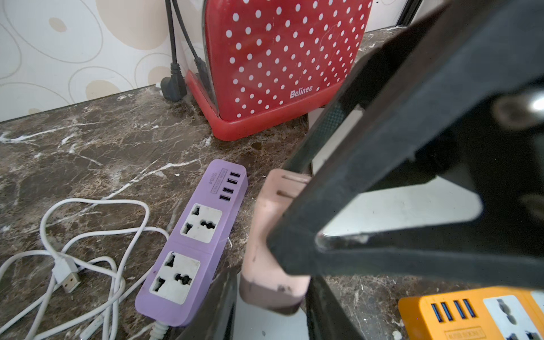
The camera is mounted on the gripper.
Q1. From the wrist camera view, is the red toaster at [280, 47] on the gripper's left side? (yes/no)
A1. no

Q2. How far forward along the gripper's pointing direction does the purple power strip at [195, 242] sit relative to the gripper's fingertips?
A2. 7.6 cm

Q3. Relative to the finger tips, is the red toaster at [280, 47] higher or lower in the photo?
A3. higher

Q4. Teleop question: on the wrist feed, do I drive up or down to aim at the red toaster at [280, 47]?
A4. up

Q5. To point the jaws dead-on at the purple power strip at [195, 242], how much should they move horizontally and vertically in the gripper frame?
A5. 7.3 cm to the left and 5.7 cm down

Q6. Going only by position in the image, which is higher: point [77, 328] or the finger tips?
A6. the finger tips

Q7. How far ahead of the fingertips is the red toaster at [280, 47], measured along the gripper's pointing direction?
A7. 20.1 cm

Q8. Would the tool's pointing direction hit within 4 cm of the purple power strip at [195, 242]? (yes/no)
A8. no

